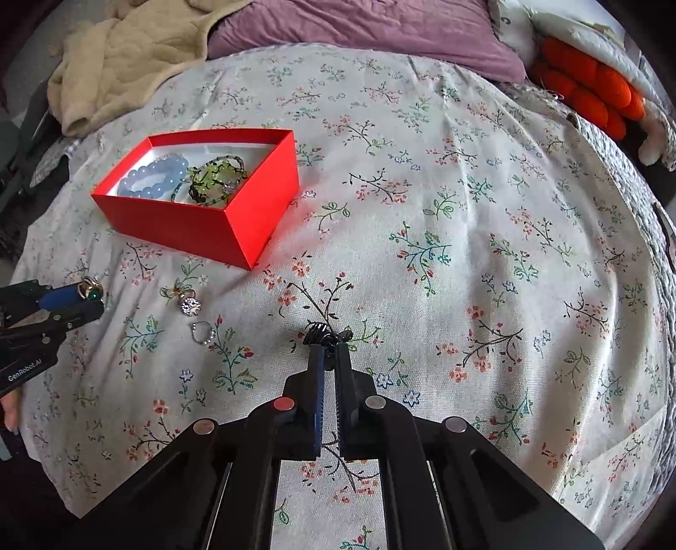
The small black ornament at (314, 332) has a depth from the camera of 0.152 m.
From the camera's viewpoint, the farther of the spot at pixel (438, 74) and the bed at (464, 211) is the spot at pixel (438, 74).
Depth comparison of the spot at pixel (459, 133) and the spot at pixel (260, 255): the farther is the spot at pixel (459, 133).
How much farther the spot at pixel (371, 307) is than the spot at pixel (353, 443) from the camera: 0.096 m.
The estimated depth of the spot at pixel (154, 358) from the camera is 0.144 m.
Measured point to point, the bed at (464, 211) and the spot at pixel (438, 74) are 0.310 m apart.
As the crow flies, the small black ornament at (314, 332) to the spot at pixel (459, 133) is 0.286 m.
The distance between the lens and the spot at pixel (394, 114) is 0.266 m.
